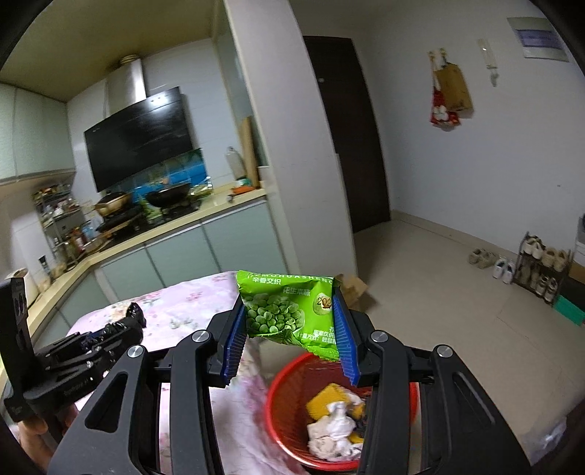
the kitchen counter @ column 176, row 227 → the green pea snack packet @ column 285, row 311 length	46 inches
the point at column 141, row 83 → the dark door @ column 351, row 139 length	74 inches
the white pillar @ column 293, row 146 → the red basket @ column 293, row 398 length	35 inches
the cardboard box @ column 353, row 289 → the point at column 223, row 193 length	40 inches
